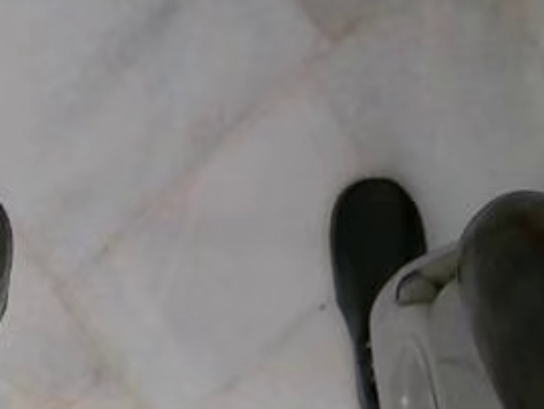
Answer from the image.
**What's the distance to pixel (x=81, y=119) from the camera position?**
63.3 centimetres or so.

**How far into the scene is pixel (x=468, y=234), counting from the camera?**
Depth: 11.0 centimetres.

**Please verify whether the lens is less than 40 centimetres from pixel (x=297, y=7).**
no

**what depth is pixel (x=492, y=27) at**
62.8 centimetres from the camera.

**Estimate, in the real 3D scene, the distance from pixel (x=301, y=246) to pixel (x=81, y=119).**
Around 19.8 centimetres.

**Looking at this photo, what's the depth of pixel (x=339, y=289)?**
I'd estimate 63.2 centimetres.

